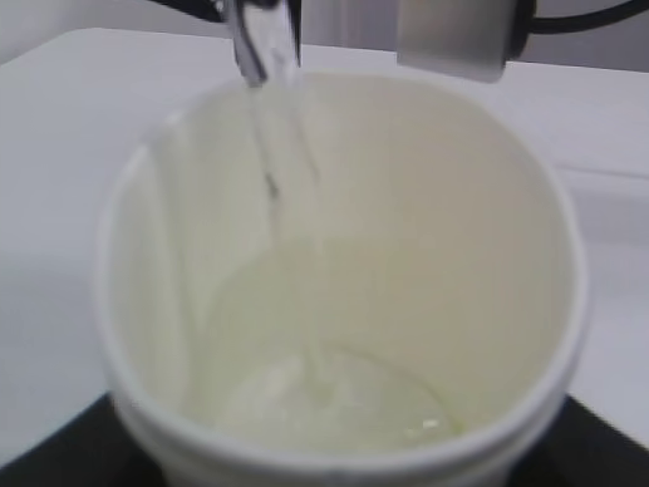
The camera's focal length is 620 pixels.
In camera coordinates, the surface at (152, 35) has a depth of 582 mm.
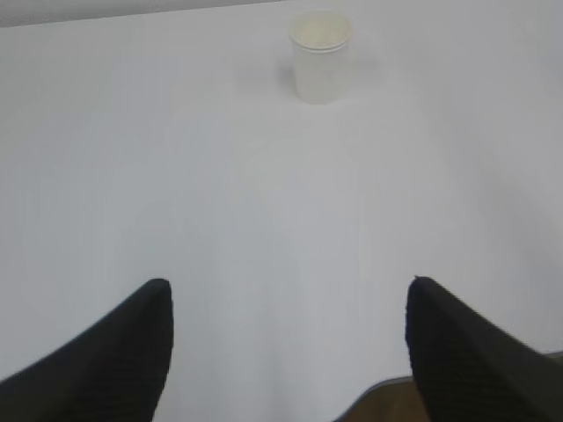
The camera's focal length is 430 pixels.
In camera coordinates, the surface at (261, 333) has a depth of 351 mm.
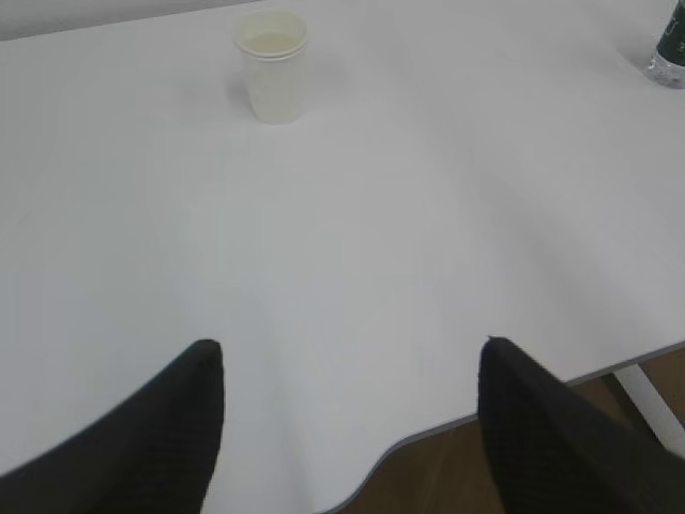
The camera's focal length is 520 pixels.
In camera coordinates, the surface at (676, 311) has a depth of 397 mm.
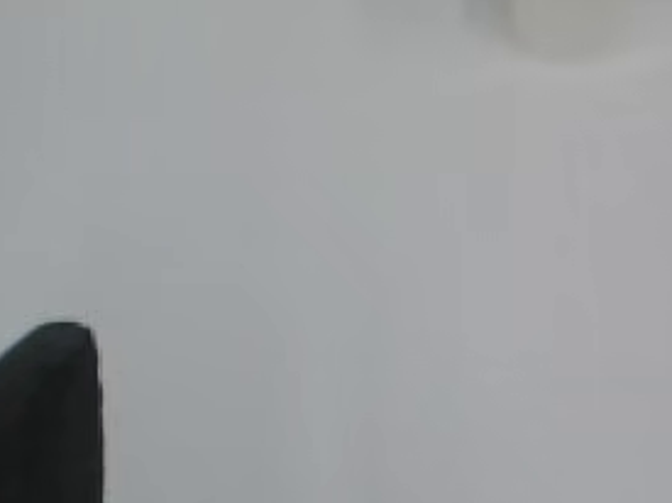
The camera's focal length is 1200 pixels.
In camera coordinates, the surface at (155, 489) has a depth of 424 mm.
